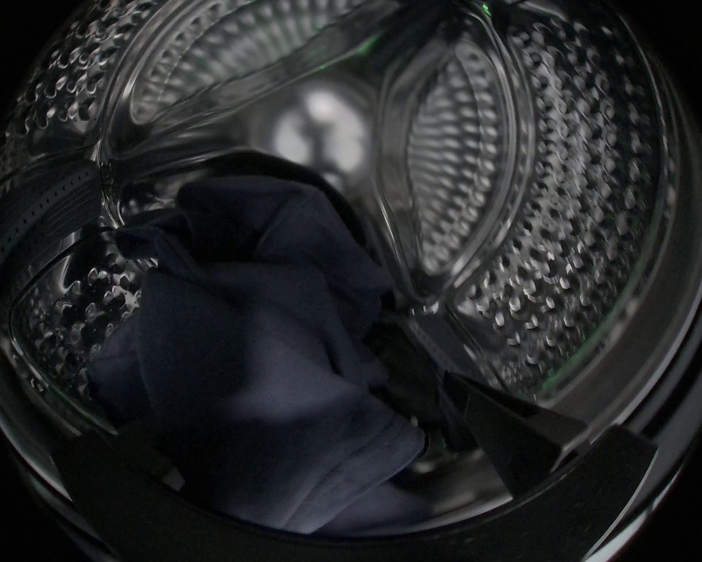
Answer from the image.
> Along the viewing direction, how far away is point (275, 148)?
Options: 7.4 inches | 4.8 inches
4.8 inches
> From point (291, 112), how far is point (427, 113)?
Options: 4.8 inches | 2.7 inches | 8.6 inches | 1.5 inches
4.8 inches
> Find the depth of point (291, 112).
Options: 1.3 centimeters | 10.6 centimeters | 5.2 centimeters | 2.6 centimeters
10.6 centimeters
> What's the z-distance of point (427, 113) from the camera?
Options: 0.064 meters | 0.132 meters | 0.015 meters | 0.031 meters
0.132 meters
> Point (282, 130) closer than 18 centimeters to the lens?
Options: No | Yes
Yes
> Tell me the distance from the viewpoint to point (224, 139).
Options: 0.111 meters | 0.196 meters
0.111 meters
